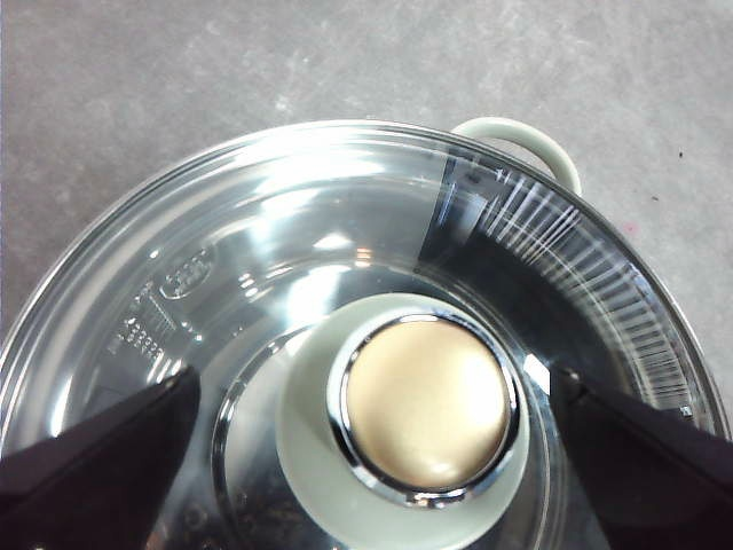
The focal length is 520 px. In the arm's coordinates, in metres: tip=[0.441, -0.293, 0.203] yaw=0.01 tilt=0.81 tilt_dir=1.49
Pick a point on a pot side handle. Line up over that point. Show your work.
Pot side handle: at (515, 138)
Spot straight below the gripper: (374, 380)
Gap right in the image ≈ 0.074 m
Gap up in the image ≈ 0.135 m
Image right, in the arm's axes = (cos(yaw), sin(yaw)) = (cos(0.01), sin(0.01)) = (1.000, 0.010)
Image up, in the arm's axes = (-sin(yaw), cos(yaw)) = (-0.010, 1.000)
Move = gap right × image right + gap up × image up = 0.074 × (1.000, 0.010) + 0.135 × (-0.010, 1.000) = (0.073, 0.136) m
Goal = tip + move = (0.441, -0.293) + (0.073, 0.136) = (0.514, -0.157) m
Distance to move = √(0.073² + 0.136²) = 0.154 m
Lined up before the move (within 0.02 m)? 0.154 ≥ 0.02, so no
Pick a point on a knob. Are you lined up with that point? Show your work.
Knob: at (426, 416)
Spot straight below the gripper: (374, 380)
Gap right in the image ≈ 0.012 m
Gap up in the image ≈ -0.010 m
Image right, in the arm's axes = (cos(yaw), sin(yaw)) = (cos(0.01), sin(0.01)) = (1.000, 0.010)
Image up, in the arm's axes = (-sin(yaw), cos(yaw)) = (-0.010, 1.000)
Move = gap right × image right + gap up × image up = 0.012 × (1.000, 0.010) + (-0.010) × (-0.010, 1.000) = (0.012, -0.010) m
Goal = tip + move = (0.441, -0.293) + (0.012, -0.010) = (0.453, -0.303) m
Distance to move = √(0.012² + (-0.010)²) = 0.016 m
Lined up (within 0.02 m)? 0.016 < 0.02, so yes
